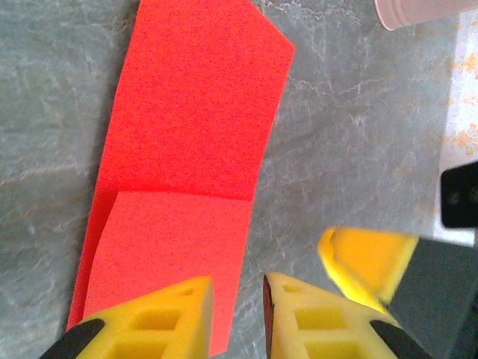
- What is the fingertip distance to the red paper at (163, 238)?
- 6.1 centimetres.
